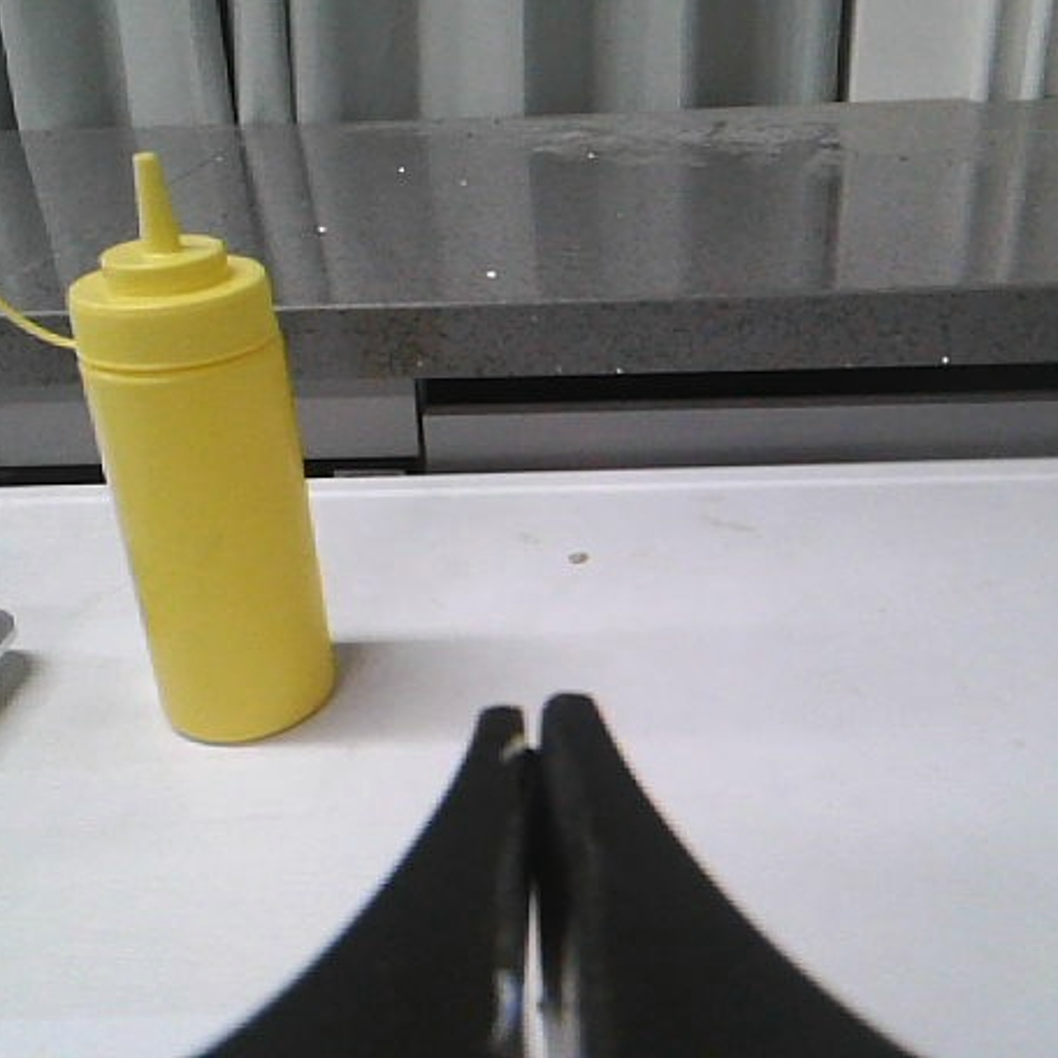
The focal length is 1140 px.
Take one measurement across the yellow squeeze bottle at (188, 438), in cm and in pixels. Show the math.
Actual span ≈ 17.6 cm
Opposite edges: (100, 259), (320, 704)
Span in the image = sqrt((320 - 100)^2 + (704 - 259)^2) = 496 px
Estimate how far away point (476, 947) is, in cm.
7.2
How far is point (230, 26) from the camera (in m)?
1.115
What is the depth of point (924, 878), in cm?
34.1
